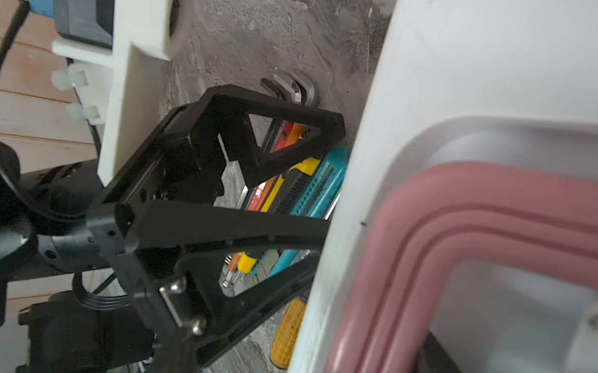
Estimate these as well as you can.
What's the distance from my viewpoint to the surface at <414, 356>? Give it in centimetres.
The distance between the camera and the surface at <414, 356> comes out to 8.7 cm.
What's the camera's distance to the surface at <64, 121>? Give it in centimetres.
Measured from the camera, the surface at <64, 121> is 61.0 cm away.
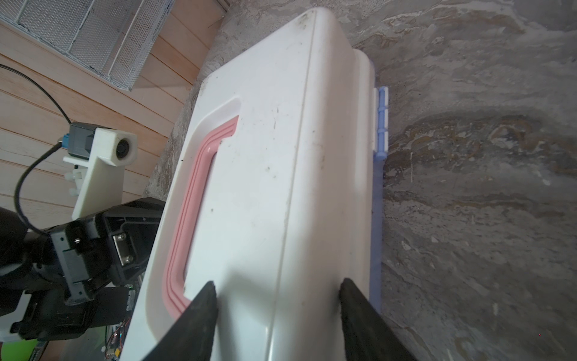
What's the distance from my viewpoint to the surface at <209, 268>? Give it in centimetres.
The distance between the camera and the surface at <209, 268> comes out to 10.5 cm.
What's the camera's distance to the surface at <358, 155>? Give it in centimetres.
Measured from the camera, the surface at <358, 155> is 11.6 cm away.
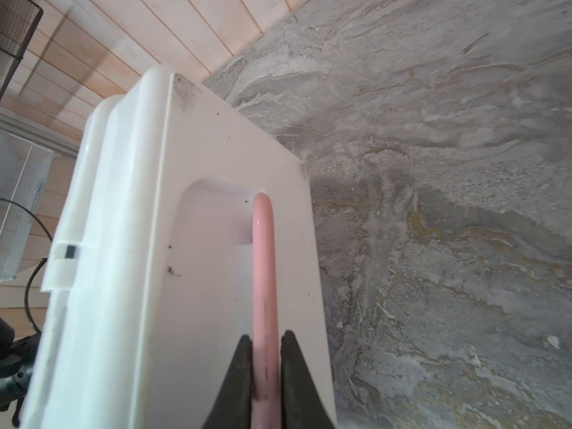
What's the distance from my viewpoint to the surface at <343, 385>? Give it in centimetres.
The distance between the camera and the surface at <343, 385> comes out to 23.3 cm.
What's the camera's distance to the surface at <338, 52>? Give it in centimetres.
Measured from the camera, the surface at <338, 52> is 33.4 cm away.
